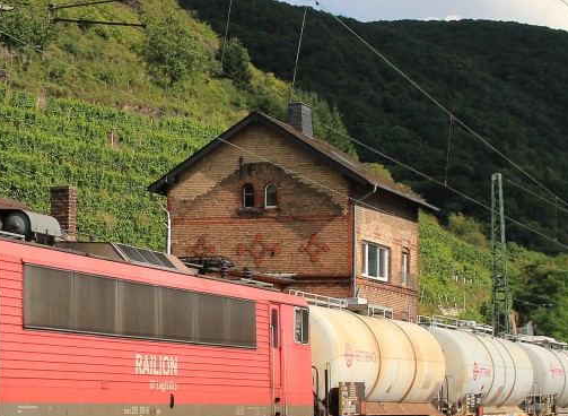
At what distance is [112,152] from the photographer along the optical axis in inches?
2488

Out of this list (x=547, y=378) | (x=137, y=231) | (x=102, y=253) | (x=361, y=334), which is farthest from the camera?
(x=137, y=231)

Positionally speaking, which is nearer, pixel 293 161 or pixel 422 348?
pixel 422 348

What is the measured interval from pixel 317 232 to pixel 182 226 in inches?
210

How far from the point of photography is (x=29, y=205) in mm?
53962

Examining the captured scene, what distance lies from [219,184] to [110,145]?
18719 mm

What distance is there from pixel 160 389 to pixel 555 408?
77.2 feet

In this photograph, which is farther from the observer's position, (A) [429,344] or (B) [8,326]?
(A) [429,344]

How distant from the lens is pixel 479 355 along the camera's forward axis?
111 ft

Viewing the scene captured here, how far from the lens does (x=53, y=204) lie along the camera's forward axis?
37356 millimetres

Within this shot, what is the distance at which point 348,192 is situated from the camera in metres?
45.7

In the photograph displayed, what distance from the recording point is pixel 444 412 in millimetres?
32170

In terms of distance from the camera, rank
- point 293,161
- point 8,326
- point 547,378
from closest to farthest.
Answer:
point 8,326, point 547,378, point 293,161

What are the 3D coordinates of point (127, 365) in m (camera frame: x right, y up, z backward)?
(-2.37, -2.38, -18.89)

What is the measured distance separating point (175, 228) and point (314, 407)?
22.2 m

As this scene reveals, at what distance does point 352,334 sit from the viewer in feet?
91.0

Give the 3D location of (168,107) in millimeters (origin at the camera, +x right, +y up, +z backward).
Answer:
(-6872, 5959, -74454)

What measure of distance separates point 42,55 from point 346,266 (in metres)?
32.4

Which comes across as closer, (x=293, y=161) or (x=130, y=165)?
(x=293, y=161)

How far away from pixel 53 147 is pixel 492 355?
3055 cm

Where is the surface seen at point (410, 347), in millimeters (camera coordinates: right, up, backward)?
(3014, -3335, -30296)

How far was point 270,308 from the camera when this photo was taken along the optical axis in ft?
78.9

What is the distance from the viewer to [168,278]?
20.1m
